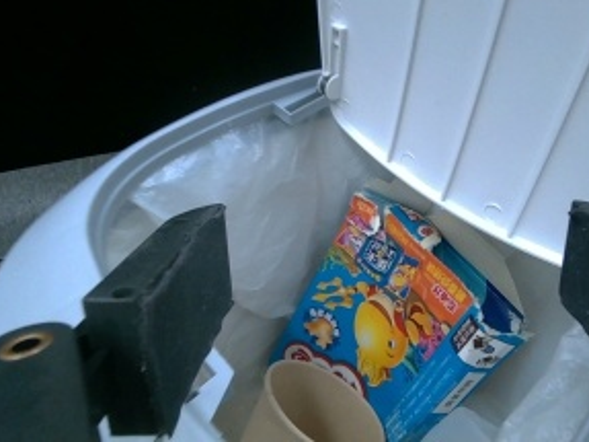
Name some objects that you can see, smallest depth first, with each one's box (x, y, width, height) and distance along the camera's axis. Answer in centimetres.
1. clear plastic bag: [133, 115, 257, 204], 23.1 cm
2. blue snack box: [271, 189, 254, 253], 25.2 cm

